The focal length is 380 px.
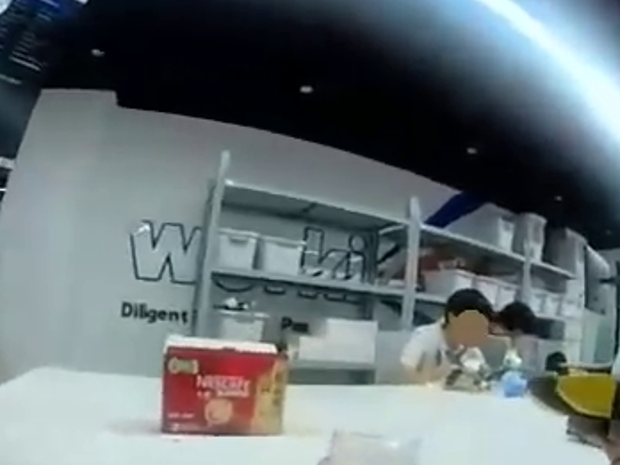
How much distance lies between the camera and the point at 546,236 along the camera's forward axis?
4099 mm

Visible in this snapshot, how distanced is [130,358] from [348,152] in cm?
256.3

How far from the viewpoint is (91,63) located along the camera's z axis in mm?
2212

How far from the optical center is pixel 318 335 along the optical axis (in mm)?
2629

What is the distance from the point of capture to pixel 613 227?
3.990 m

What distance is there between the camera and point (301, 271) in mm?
2928

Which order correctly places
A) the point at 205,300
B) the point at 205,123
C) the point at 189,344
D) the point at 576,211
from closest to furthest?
the point at 189,344 < the point at 205,300 < the point at 205,123 < the point at 576,211

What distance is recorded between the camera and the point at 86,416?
611 mm

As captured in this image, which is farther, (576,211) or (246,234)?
(576,211)

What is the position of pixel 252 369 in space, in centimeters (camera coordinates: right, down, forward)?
(-11.4, 25.6, 67.7)

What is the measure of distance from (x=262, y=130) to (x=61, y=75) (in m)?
1.802

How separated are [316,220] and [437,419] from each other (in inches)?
90.82

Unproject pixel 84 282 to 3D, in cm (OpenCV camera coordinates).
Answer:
(-168.0, 28.0, 243.3)

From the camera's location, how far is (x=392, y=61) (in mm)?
2328

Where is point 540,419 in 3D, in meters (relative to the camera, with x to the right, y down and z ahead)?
(0.661, 0.507, 0.829)

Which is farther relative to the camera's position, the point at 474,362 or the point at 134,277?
the point at 134,277

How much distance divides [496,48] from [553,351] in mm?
3323

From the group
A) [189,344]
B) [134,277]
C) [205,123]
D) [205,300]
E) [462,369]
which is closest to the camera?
[189,344]

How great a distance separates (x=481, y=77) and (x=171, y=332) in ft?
9.498

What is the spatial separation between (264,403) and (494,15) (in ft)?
7.464

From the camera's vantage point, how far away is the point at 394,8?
1.885m

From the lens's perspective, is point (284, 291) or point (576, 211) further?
point (576, 211)

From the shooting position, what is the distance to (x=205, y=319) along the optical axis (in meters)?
2.225
